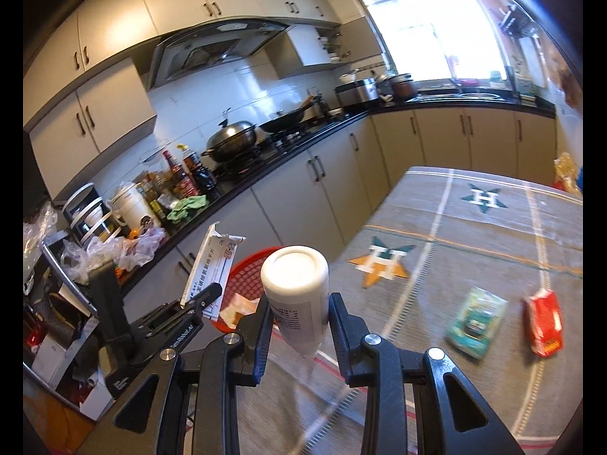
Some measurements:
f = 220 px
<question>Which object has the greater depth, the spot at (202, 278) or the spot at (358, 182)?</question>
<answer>the spot at (358, 182)</answer>
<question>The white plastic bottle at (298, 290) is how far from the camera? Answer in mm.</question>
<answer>roughly 80 mm</answer>
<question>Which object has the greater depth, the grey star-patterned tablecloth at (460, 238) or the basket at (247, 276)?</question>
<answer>the basket</answer>
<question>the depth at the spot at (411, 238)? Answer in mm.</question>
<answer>roughly 320 mm</answer>
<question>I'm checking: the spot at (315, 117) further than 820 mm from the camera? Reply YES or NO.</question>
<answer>YES</answer>
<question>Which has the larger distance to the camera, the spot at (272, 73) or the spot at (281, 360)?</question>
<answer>the spot at (272, 73)</answer>
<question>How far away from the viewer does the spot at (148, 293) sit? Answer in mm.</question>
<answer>roughly 645 mm</answer>
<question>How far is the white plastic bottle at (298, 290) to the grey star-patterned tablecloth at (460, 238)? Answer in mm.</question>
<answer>roughly 322 mm</answer>
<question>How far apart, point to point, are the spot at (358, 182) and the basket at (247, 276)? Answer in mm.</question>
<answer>roughly 1157 mm</answer>
